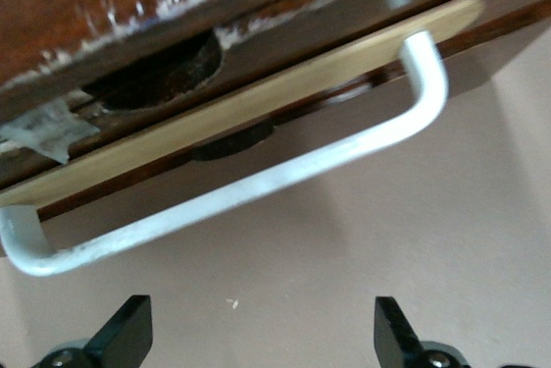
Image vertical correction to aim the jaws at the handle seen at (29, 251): up
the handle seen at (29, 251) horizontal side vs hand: left
